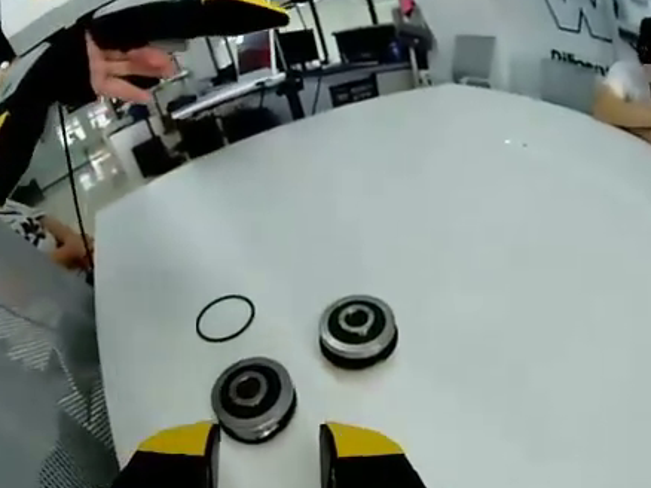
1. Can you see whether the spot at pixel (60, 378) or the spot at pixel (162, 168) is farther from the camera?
the spot at pixel (162, 168)
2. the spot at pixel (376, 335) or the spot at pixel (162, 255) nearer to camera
the spot at pixel (376, 335)
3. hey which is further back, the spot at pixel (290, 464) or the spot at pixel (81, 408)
the spot at pixel (81, 408)
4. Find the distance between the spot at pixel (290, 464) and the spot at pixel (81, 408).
approx. 0.161 meters
